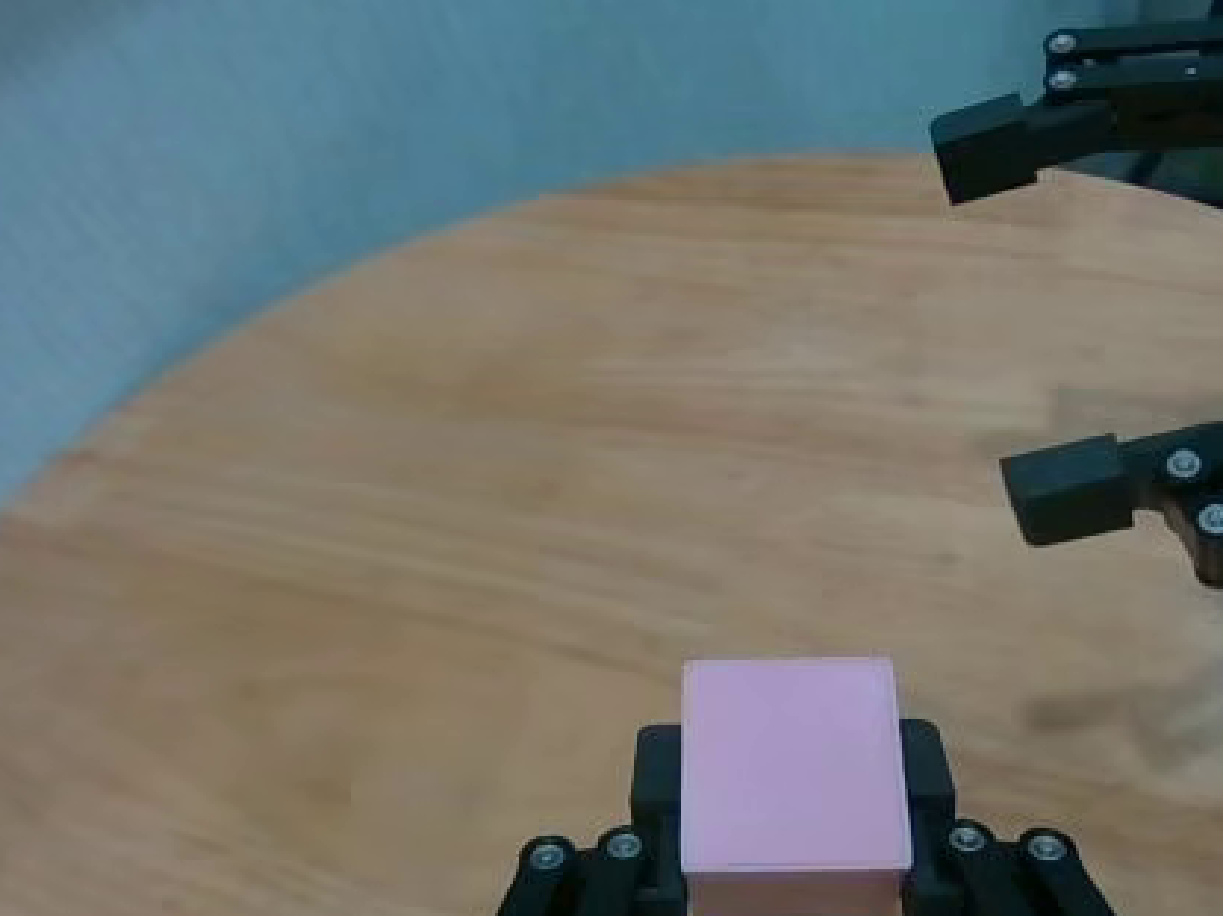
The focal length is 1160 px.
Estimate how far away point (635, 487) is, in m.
0.368
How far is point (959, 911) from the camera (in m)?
0.137
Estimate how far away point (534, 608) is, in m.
0.347
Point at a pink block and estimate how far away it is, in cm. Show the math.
Pixel: (797, 832)
Edges: (683, 792), (904, 788)
Size in the image = sqrt((904 - 683)**2 + (792 - 788)**2) = 221 px
Actual size ~ 2.8 cm
Distance = focal length * actual size / size in the image = 1160 * 2.8 / 221 = 14.7 cm
